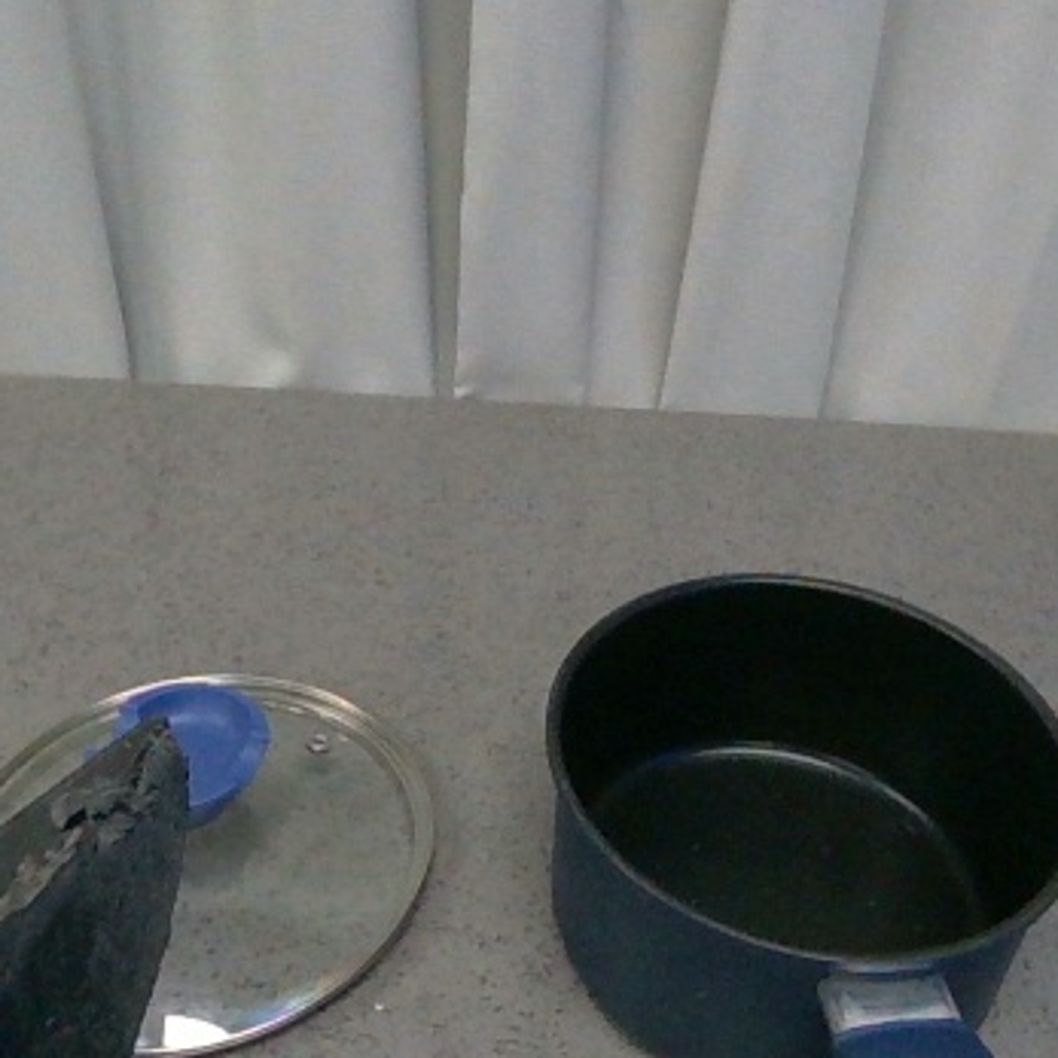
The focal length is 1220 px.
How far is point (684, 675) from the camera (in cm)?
46.2
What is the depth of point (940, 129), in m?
0.646
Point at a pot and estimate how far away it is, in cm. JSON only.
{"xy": [821, 818], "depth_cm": 45.9}
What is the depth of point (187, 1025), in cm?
37.4
